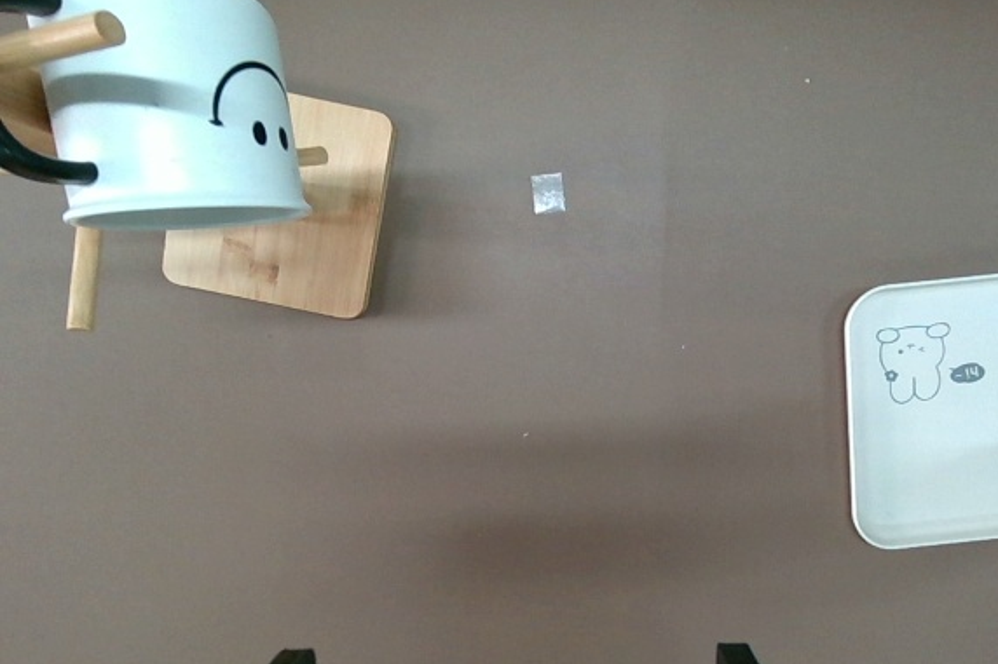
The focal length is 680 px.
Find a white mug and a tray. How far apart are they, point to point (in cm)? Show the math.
White mug: pixel (171, 119), depth ≈ 24.5 cm
Tray: pixel (983, 377), depth ≈ 54.9 cm
Gap across the image ≈ 49.3 cm
Depth gap = 54.9 − 24.5 = 30.4 cm
Distance = √(gap across the image² + depth gap²) = √(49.3² + 30.4²) = 57.9 cm
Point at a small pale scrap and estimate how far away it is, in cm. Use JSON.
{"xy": [548, 190], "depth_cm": 52.8}
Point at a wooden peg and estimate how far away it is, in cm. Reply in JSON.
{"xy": [88, 241], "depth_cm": 29.8}
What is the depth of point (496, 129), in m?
0.52
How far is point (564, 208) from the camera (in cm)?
53.0
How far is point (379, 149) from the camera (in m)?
0.51
